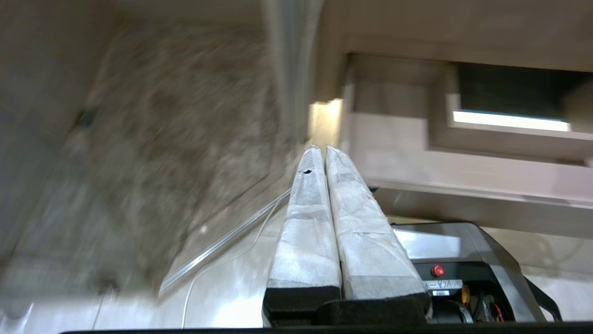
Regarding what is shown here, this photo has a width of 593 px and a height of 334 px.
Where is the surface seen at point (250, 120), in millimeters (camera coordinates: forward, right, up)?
(1141, -170, 204)

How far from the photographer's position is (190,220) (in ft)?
3.295

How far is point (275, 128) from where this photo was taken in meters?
1.127

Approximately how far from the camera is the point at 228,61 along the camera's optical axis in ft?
4.051

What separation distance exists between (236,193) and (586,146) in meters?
0.983

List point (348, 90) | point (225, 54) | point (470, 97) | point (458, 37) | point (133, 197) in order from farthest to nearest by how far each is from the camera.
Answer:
point (225, 54)
point (133, 197)
point (470, 97)
point (348, 90)
point (458, 37)

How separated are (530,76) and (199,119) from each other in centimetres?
112.9

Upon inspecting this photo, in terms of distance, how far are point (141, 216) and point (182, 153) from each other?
258mm

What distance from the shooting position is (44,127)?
107.5cm

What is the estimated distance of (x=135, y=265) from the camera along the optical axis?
0.973 metres

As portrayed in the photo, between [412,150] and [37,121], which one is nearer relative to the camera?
[412,150]

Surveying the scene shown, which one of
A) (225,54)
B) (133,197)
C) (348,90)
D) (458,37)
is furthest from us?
(225,54)

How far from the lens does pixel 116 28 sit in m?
1.322

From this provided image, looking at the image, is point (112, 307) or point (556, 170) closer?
point (556, 170)

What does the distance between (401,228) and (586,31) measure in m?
0.555

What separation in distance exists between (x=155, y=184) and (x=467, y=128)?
97.7 cm

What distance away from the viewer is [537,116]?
89.7cm

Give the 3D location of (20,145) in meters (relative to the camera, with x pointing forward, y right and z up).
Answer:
(1.004, -0.920, 0.097)

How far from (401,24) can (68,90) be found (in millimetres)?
1205

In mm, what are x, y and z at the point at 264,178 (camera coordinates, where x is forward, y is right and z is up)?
(1053, -106, -16)

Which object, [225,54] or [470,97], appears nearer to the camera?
[470,97]

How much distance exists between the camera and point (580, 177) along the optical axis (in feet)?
2.598

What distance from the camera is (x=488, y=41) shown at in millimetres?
644
